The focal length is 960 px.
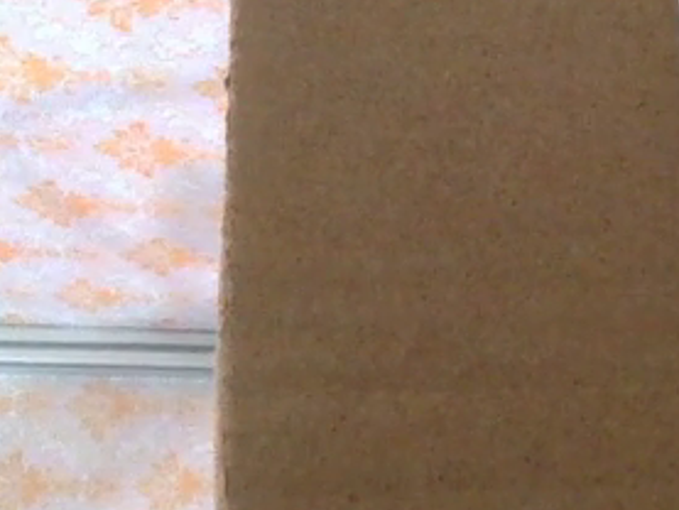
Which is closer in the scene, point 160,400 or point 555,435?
point 555,435

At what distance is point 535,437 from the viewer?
7.3 centimetres

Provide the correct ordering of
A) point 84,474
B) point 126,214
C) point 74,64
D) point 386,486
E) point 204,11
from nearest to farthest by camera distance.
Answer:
point 386,486
point 204,11
point 74,64
point 126,214
point 84,474

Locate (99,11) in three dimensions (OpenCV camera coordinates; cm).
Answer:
(-11.9, -12.3, 52.5)

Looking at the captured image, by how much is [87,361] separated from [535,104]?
0.829 m

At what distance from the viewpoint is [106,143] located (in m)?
0.632

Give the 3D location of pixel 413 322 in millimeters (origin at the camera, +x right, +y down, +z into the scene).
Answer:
(6, 5, 76)

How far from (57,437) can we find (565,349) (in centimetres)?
83.5

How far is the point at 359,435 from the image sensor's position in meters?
0.074

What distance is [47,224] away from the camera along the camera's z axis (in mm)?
721

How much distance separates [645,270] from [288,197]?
30mm

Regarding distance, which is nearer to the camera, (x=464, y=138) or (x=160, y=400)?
(x=464, y=138)

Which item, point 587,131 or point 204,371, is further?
point 204,371

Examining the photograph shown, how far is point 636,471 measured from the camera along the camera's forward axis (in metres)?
0.072

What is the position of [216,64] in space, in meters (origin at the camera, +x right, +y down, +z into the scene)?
(-0.065, -0.104, 0.559)

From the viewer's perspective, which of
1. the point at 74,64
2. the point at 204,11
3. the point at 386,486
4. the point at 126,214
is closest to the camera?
the point at 386,486

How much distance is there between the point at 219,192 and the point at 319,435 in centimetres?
61.3

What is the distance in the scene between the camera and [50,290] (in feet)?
2.672

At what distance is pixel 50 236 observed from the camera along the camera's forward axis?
736 millimetres

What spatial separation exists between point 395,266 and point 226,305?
14 mm

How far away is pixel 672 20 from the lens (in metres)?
0.084

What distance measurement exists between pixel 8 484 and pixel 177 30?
0.469 meters

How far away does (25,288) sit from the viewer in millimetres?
810
